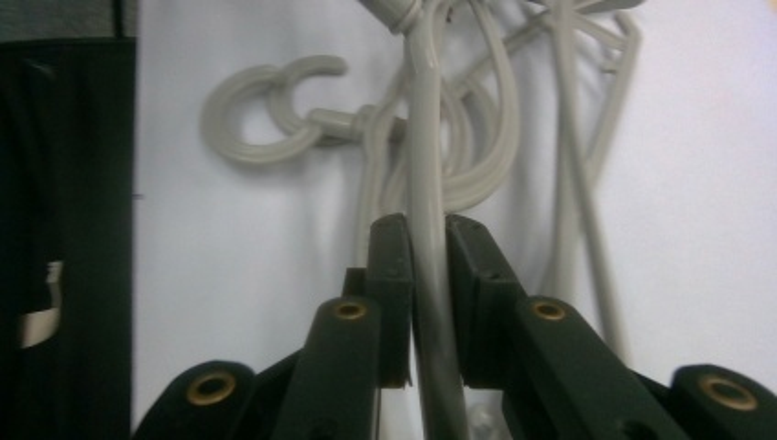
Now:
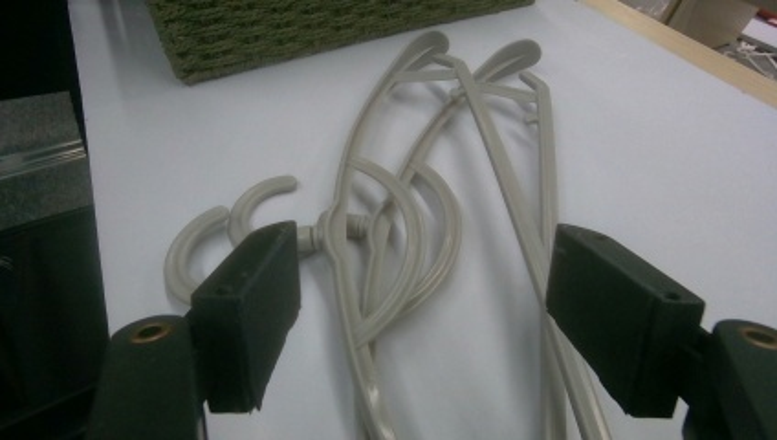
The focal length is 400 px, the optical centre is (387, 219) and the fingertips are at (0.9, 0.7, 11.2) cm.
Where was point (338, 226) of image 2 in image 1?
[381, 124]
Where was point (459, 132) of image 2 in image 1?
[526, 62]
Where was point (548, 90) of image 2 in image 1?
[641, 41]
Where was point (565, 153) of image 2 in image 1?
[631, 114]
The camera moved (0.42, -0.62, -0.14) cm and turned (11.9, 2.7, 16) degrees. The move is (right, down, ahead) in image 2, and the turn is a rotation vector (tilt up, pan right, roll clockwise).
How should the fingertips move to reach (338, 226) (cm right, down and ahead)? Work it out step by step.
In image 1: (381, 124)
Lens distortion: small, but the shift is too small to rely on once the turn is undone
Depth ≈ 22.9 cm
Right of the camera = (x − centre x) × depth ÷ focal length = (338 − 387) × 22.9 ÷ 400 = -2.8 cm
Down from the camera = (y − centre y) × depth ÷ focal length = (226 − 219) × 22.9 ÷ 400 = 0.4 cm
Offset = (right, down, depth) − fingertips = (-2.8, 0.4, 22.9) − (0.9, 0.7, 11.2) = (-3.7, -0.3, 11.7) cm
Between the fingers? no
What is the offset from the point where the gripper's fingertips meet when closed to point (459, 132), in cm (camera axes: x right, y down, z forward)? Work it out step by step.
In image 1: (526, 62)
Lens distortion: small
Without the rotation = (526, 62) rotated by (-11.9, -2.7, -16) degrees = (464, 126)
Shift in y = 126 − 132 = -6 px, too small to triangulate
Depth ≈ 29.7 cm
Right of the camera = (x − centre x) × depth ÷ focal length = (459 − 387) × 29.7 ÷ 400 = 5.3 cm
Down from the camera = (y − centre y) × depth ÷ focal length = (132 − 219) × 29.7 ÷ 400 = -6.5 cm
Offset = (right, down, depth) − fingertips = (5.3, -6.5, 29.7) − (0.9, 0.7, 11.2) = (4.4, -7.2, 18.5) cm
Between the fingers? no
